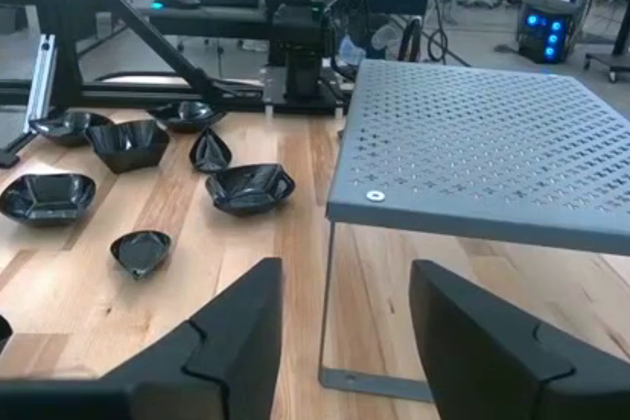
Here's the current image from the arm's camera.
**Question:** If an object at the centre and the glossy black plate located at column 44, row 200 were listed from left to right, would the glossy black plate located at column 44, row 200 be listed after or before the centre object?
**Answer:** before

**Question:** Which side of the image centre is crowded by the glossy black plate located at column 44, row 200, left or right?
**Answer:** left

